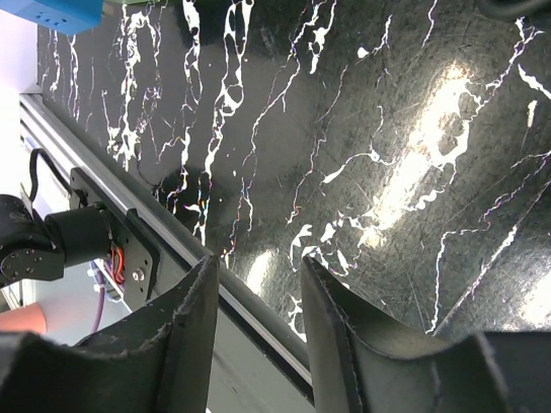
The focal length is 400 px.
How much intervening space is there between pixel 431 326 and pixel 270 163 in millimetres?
147

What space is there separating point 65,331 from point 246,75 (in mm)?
608

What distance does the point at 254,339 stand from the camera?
33.5 centimetres

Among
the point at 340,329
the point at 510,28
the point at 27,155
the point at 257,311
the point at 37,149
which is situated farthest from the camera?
the point at 27,155

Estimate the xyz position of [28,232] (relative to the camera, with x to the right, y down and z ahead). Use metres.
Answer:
(-0.234, 0.024, 0.366)

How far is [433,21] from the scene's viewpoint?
0.196 metres

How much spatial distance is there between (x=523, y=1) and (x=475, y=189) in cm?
8.3

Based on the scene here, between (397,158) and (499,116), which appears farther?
(397,158)

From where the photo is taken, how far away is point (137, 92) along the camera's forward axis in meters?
0.383

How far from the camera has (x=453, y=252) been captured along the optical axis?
21.0 centimetres

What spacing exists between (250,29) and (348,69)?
0.278 feet

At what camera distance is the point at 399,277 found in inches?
9.18

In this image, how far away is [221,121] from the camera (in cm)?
31.1

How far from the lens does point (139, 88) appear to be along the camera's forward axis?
380 millimetres

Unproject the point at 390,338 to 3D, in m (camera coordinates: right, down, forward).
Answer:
(0.022, 0.025, 0.075)

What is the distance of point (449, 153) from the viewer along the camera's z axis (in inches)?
7.98

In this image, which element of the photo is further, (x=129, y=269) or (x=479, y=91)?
(x=129, y=269)

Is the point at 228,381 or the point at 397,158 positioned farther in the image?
the point at 228,381

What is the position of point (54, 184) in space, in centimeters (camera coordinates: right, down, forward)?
(-32.6, -3.2, 57.0)

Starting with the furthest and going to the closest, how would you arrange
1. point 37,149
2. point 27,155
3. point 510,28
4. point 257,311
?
1. point 27,155
2. point 37,149
3. point 257,311
4. point 510,28

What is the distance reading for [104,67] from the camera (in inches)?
16.39

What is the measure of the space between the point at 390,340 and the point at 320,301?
2.9cm
